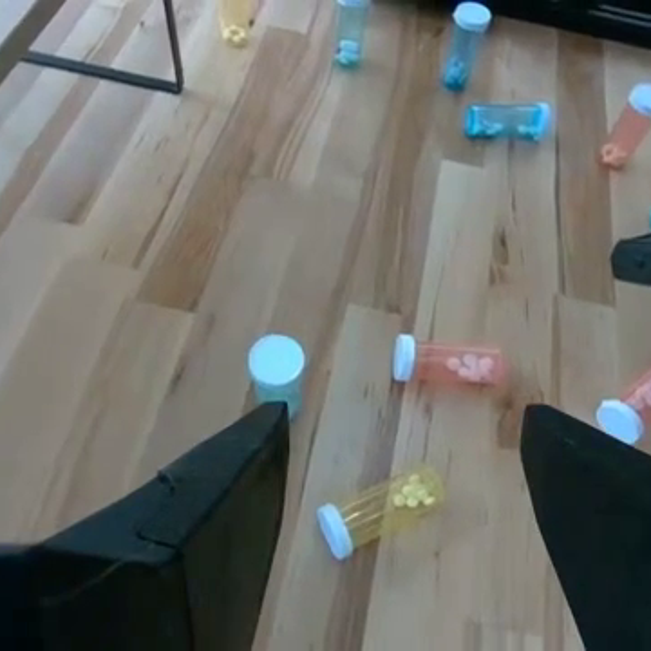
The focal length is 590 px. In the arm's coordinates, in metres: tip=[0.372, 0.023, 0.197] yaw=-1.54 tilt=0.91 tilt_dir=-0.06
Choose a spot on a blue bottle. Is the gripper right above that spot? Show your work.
Blue bottle: pixel (494, 120)
Spot straight below the gripper: (339, 592)
Gap right in the picture ~ 0.113 m
Gap up in the picture ~ 0.336 m
Picture right, in the arm's axes = (cos(yaw), sin(yaw)) = (cos(-1.54), sin(-1.54)) = (0.031, -1.000)
Picture up, in the arm's axes = (-sin(yaw), cos(yaw)) = (1.000, 0.031)
Move = gap right * picture right + gap up * picture up = 0.113 * (0.031, -1.000) + 0.336 * (1.000, 0.031) = (0.340, -0.103) m
Goal = tip + move = (0.372, 0.023) + (0.340, -0.103) = (0.712, -0.080) m
Distance to move = sqrt(0.340**2 + (-0.103)**2) = 0.355 m
Lined up (within 0.02 m)? 0.355 >= 0.02, so no
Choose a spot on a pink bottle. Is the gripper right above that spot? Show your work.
Pink bottle: pixel (434, 362)
Spot straight below the gripper: (339, 592)
Gap right in the picture ~ 0.054 m
Gap up in the picture ~ 0.124 m
Picture right, in the arm's axes = (cos(yaw), sin(yaw)) = (cos(-1.54), sin(-1.54)) = (0.031, -1.000)
Picture up, in the arm's axes = (-sin(yaw), cos(yaw)) = (1.000, 0.031)
Move = gap right * picture right + gap up * picture up = 0.054 * (0.031, -1.000) + 0.124 * (1.000, 0.031) = (0.126, -0.050) m
Goal = tip + move = (0.372, 0.023) + (0.126, -0.050) = (0.498, -0.027) m
Distance to move = sqrt(0.126**2 + (-0.050)**2) = 0.136 m
Lined up (within 0.02 m)? 0.136 >= 0.02, so no
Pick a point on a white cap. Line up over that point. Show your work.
White cap: pixel (619, 418)
Spot straight below the gripper: (339, 592)
Gap right in the picture ~ 0.158 m
Gap up in the picture ~ 0.090 m
Picture right, in the arm's axes = (cos(yaw), sin(yaw)) = (cos(-1.54), sin(-1.54)) = (0.031, -1.000)
Picture up, in the arm's axes = (-sin(yaw), cos(yaw)) = (1.000, 0.031)
Move = gap right * picture right + gap up * picture up = 0.158 * (0.031, -1.000) + 0.090 * (1.000, 0.031) = (0.095, -0.155) m
Goal = tip + move = (0.372, 0.023) + (0.095, -0.155) = (0.467, -0.132) m
Distance to move = sqrt(0.095**2 + (-0.155)**2) = 0.182 m
Lined up already (within 0.02 m)? 0.182 >= 0.02, so no
